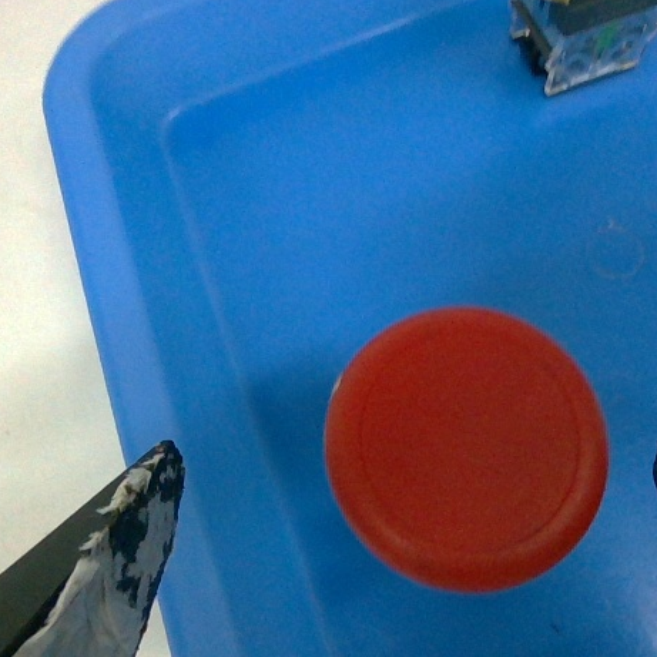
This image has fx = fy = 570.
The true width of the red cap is 39 millimetres.
